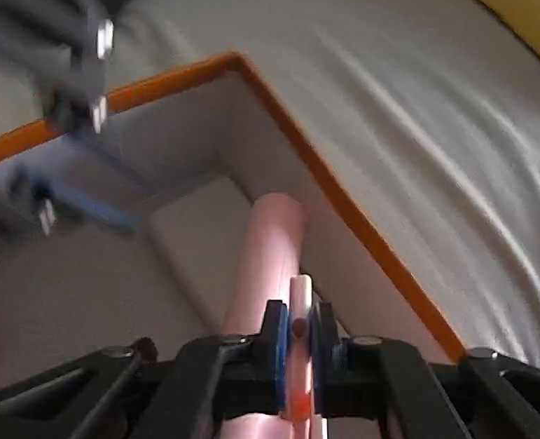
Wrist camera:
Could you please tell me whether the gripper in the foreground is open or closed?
Closed on a thin object
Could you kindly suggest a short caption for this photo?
Gripper above an orange-rimmed container
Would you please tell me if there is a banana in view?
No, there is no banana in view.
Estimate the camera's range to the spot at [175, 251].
Around 305 millimeters
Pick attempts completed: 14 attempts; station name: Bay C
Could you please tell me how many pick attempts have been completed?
14 attempts
